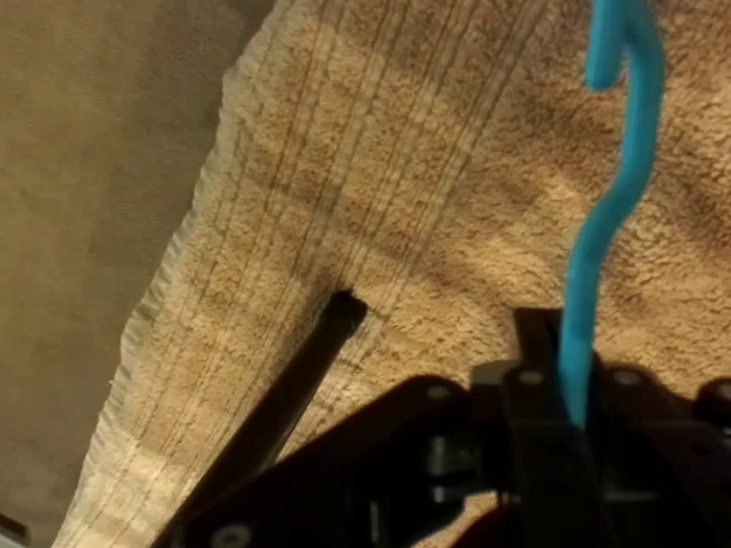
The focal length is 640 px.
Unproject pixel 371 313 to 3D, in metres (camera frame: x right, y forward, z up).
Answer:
(0.003, 0.276, -0.017)

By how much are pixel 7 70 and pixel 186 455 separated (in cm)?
120.0

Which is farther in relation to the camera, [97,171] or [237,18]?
[97,171]

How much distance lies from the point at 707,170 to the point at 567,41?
6.0 centimetres

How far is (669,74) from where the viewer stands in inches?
7.31

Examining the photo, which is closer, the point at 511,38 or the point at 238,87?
the point at 511,38

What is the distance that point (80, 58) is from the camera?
1230 millimetres

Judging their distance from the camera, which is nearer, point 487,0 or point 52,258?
point 487,0

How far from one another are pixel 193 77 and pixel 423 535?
1.16 metres

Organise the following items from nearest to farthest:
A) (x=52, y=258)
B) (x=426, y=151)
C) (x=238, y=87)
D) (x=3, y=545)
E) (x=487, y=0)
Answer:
(x=487, y=0), (x=426, y=151), (x=238, y=87), (x=52, y=258), (x=3, y=545)

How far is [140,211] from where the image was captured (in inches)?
54.07

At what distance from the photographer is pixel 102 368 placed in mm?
1714

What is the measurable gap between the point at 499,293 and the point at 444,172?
0.173 feet

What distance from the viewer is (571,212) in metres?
0.22

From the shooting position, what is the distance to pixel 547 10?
0.19m

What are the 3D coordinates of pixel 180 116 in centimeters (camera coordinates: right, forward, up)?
(-33.6, 121.6, 28.8)

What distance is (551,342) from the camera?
149 millimetres

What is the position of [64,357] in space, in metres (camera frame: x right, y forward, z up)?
(-0.778, 1.744, -0.217)

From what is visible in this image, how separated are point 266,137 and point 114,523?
31.8 centimetres

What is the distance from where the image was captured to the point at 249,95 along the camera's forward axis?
247 millimetres

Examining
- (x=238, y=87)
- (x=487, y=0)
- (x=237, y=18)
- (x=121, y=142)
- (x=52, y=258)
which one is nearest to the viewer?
(x=487, y=0)

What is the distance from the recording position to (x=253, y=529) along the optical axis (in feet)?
0.29

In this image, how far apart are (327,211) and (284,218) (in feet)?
0.06
